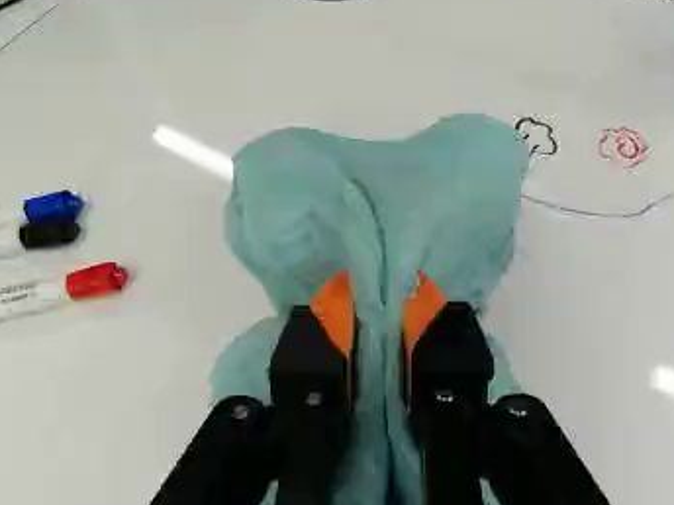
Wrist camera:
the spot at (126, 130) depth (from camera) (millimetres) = 341
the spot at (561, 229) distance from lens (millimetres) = 285
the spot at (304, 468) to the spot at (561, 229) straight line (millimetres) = 237
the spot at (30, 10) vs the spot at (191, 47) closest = spot at (191, 47)
